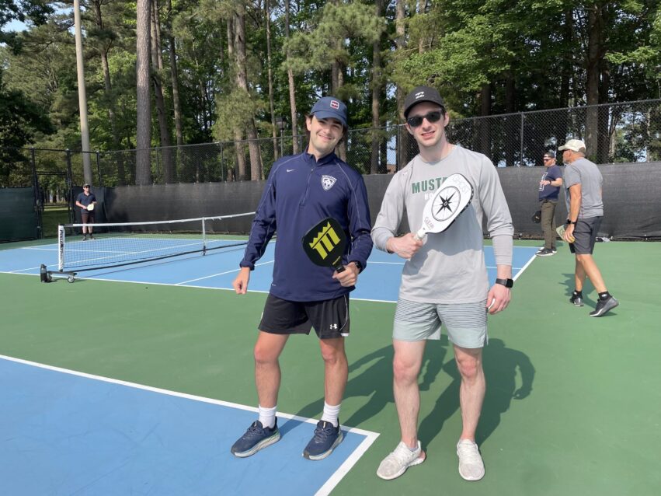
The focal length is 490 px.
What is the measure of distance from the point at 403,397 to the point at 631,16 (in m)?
21.9

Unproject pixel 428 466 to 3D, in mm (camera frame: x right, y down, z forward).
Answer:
(517, 1156, 2596)

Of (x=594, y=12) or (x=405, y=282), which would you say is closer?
(x=405, y=282)

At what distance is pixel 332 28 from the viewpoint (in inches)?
812

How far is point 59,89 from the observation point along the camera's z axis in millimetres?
38812

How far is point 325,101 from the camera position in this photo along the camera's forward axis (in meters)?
2.71

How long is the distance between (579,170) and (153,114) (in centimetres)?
3847

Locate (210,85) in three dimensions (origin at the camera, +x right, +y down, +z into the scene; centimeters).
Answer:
(-987, -1335, 4028)

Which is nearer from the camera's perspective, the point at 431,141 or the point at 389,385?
the point at 431,141

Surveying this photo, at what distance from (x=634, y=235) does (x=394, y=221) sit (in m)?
12.0

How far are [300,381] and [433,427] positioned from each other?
1174 millimetres

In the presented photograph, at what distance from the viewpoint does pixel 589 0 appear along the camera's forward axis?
16.1 m

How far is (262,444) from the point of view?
2.79m

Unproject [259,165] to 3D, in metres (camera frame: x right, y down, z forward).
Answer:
(-2.90, -3.40, 20.17)

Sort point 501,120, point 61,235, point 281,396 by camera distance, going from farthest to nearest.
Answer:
point 501,120 > point 61,235 > point 281,396

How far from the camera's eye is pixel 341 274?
2.49 metres

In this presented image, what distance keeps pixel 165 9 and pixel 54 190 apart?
2959cm

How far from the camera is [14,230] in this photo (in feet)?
54.2

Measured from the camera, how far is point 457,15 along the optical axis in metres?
20.2

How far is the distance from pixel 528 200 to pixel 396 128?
14.8 feet

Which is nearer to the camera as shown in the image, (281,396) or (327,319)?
(327,319)

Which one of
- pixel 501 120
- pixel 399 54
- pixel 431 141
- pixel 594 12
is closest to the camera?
pixel 431 141

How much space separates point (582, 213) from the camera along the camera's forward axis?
5453 millimetres
